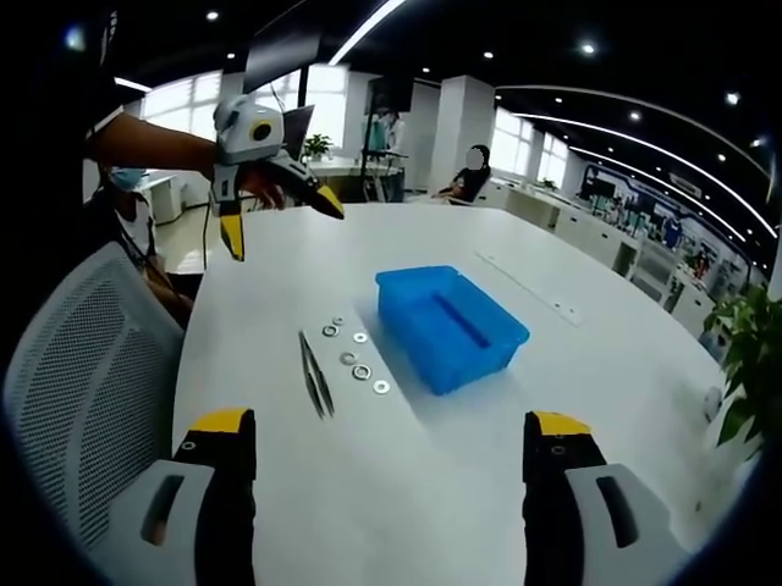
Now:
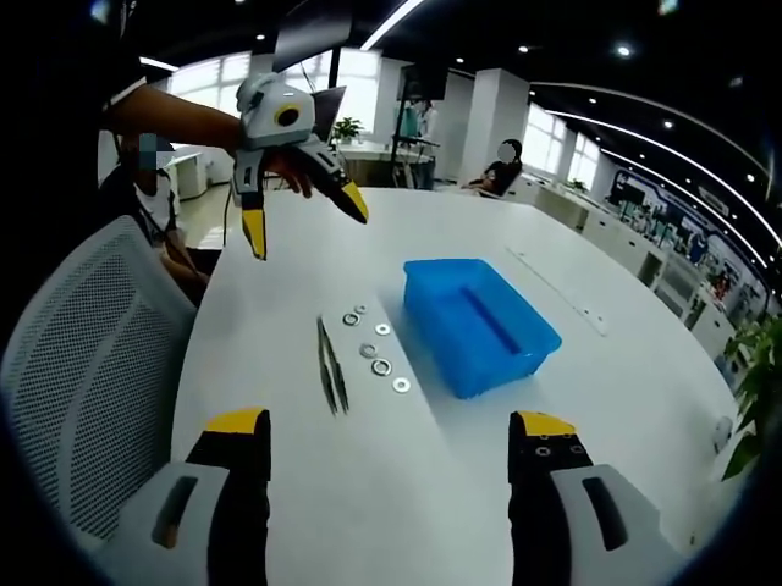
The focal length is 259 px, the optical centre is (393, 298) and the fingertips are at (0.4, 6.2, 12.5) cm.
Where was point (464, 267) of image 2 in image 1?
[435, 275]
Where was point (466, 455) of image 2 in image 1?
[448, 449]
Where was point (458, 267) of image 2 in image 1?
[429, 275]
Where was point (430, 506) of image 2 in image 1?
[419, 497]
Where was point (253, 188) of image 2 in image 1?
[230, 198]
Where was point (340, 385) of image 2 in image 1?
[325, 391]
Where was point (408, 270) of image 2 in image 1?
[380, 281]
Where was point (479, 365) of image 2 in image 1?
[453, 363]
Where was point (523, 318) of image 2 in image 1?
[492, 316]
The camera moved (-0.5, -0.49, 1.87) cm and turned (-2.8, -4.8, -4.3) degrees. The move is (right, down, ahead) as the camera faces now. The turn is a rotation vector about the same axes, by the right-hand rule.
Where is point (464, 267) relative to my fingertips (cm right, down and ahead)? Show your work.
Same point in image 1: (435, 275)
Lens distortion: small
Corrected for the turn = (435, 275) rotated by (2.8, 4.8, 4.3) degrees = (460, 266)
Parallax in x = 460 − 464 = -4 px, too small to triangulate
Depth ≈ 33.7 cm
Right of the camera ≈ 9.5 cm
Down from the camera ≈ -4.1 cm
Offset = (right, down, depth) − fingertips = (9.5, -4.1, 33.7) − (0.4, 6.2, 12.5) = (9.1, -10.3, 21.2) cm
Between the fingers? no
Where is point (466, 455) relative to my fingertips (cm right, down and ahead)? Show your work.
Same point in image 1: (448, 449)
Lens distortion: too large to triangulate
Depth ≈ 17.5 cm
Right of the camera ≈ 5.8 cm
Down from the camera ≈ 12.8 cm
Offset = (right, down, depth) − fingertips = (5.8, 12.8, 17.5) − (0.4, 6.2, 12.5) = (5.4, 6.6, 5.0) cm
Between the fingers? no
